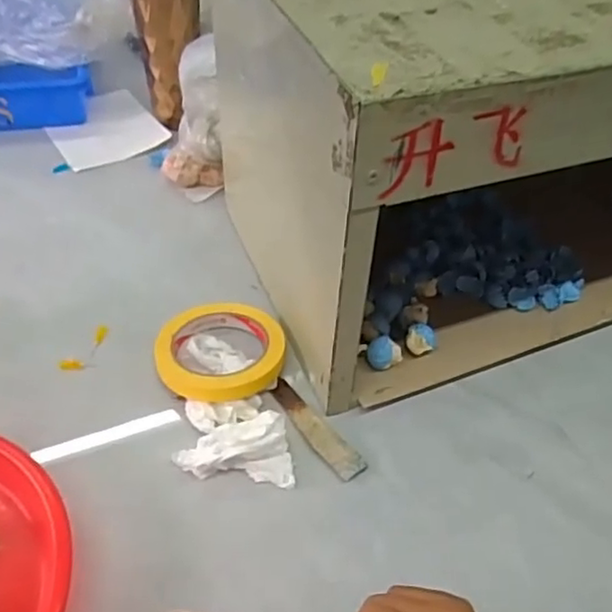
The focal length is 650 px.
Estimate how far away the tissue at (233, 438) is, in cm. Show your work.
Opposite edges: (172, 455), (291, 456)
Actual size ≈ 9.2 cm
Apparent size = √((291 − 172)² + (456 − 455)²) = 119 px
Distance from the camera = focal length × actual size / apparent size = 650 × 9.2 / 119 = 50.3 cm
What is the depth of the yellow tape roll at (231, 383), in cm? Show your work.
Opposite edges: (153, 352), (286, 352)
Actual size ≈ 11.4 cm
Apparent size = 286 − 153 = 133 px
Distance from the camera = focal length × actual size / apparent size = 650 × 11.4 / 133 = 55.7 cm
